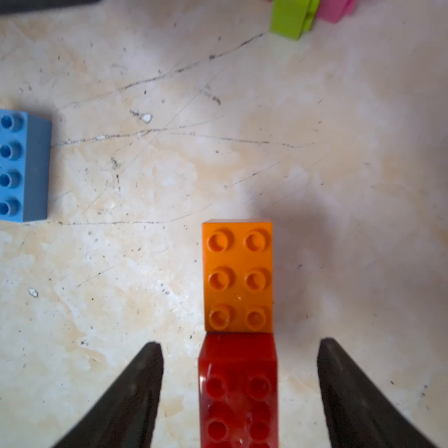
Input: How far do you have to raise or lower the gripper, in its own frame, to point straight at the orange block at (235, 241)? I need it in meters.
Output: up by 0.030 meters
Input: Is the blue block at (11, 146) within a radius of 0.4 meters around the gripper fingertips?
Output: yep
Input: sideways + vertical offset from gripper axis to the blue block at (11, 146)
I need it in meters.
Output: left by 0.135 meters and up by 0.058 meters
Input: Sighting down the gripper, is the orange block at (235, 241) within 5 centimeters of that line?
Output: yep
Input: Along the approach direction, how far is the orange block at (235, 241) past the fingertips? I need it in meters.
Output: 0.034 meters
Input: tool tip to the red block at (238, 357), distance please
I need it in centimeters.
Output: 0.3 centimeters
